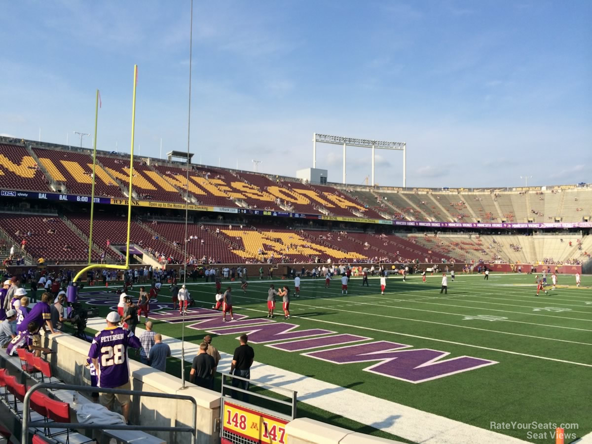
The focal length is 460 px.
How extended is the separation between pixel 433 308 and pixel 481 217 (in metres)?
58.7

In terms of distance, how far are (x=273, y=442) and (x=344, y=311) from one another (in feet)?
53.5

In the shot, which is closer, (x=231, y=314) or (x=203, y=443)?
(x=203, y=443)

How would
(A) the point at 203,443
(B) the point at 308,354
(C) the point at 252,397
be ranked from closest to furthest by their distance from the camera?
(A) the point at 203,443, (C) the point at 252,397, (B) the point at 308,354

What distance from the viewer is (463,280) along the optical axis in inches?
1779

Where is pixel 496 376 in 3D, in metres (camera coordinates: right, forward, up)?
(4.86, 11.16, -3.74)

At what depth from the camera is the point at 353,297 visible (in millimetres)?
28250

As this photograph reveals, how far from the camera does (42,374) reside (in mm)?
8312

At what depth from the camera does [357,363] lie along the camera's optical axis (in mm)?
12188

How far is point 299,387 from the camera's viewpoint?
394 inches

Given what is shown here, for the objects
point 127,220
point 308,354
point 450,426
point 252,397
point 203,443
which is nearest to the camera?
point 203,443

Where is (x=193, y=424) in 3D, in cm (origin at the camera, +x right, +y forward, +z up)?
(-133, 596, -262)

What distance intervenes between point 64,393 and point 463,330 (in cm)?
1420

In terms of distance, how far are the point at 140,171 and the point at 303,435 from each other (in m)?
54.2

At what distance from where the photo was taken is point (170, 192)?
5134 centimetres

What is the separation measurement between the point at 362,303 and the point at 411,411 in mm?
16611

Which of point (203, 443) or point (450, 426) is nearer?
point (203, 443)

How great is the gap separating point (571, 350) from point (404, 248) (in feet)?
166

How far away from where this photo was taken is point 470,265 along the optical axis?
6359 cm

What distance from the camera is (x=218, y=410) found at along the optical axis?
6371 mm

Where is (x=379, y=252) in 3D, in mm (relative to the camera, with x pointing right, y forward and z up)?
(10828, 59938, -4016)

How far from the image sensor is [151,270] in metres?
36.3

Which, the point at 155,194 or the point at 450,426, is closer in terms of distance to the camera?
the point at 450,426
